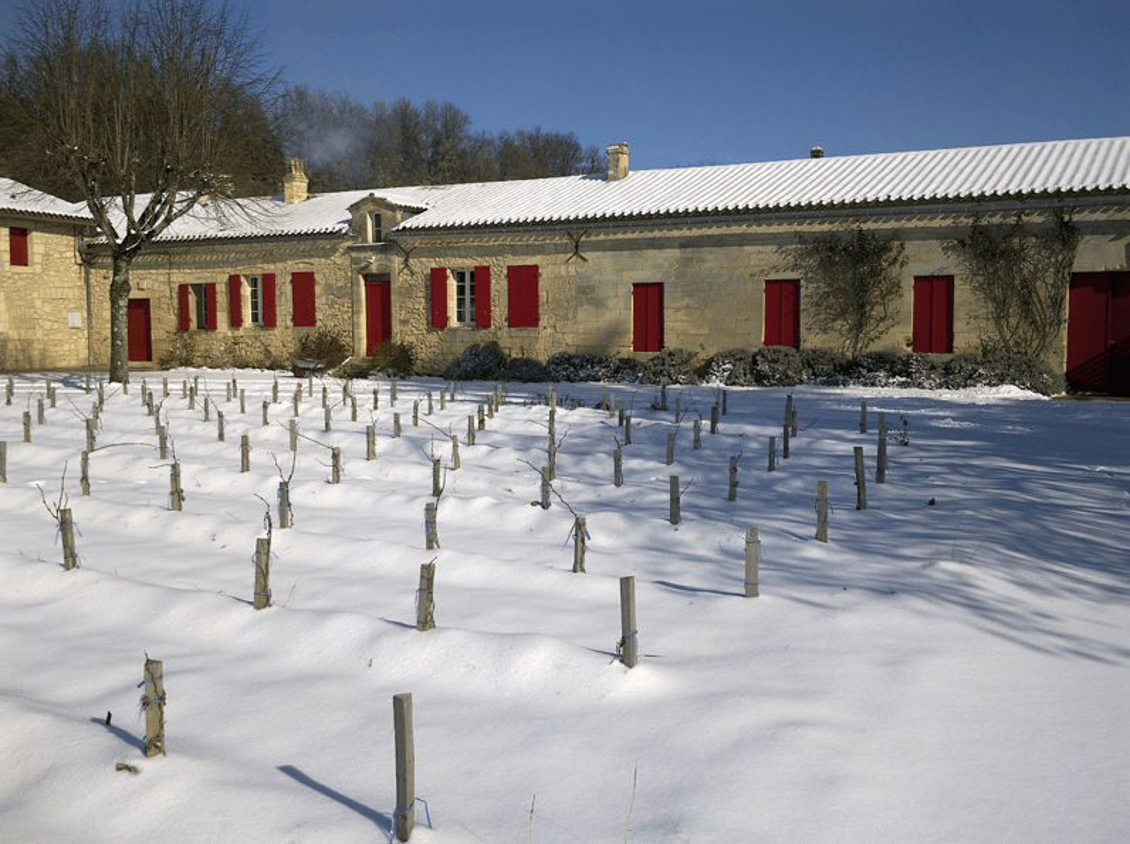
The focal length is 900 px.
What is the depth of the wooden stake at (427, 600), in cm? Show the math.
Opposite edges: (426, 563), (425, 630)
Real size ≈ 33.7 cm
Size in the image = √((426 − 425)² + (630 − 563)²) = 67 px
Distance from the camera = focal length × real size / size in the image = 900 × 33.7 / 67 = 452.7 cm
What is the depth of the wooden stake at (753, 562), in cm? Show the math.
Opposite edges: (752, 526), (752, 597)
Real size ≈ 40.2 cm
Size in the image = 597 − 526 = 71 px
Distance from the camera = focal length × real size / size in the image = 900 × 40.2 / 71 = 509.6 cm
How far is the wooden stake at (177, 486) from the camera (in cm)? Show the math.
Opposite edges: (176, 461), (177, 511)
Real size ≈ 39.7 cm
Size in the image = √((177 − 176)² + (511 − 461)²) = 50 px
Distance from the camera = focal length × real size / size in the image = 900 × 39.7 / 50 = 714.6 cm
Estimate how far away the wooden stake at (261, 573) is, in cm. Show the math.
Opposite edges: (263, 537), (262, 608)
Real size ≈ 39.2 cm
Size in the image = √((263 − 262)² + (608 − 537)²) = 71 px
Distance from the camera = focal length × real size / size in the image = 900 × 39.2 / 71 = 496.9 cm
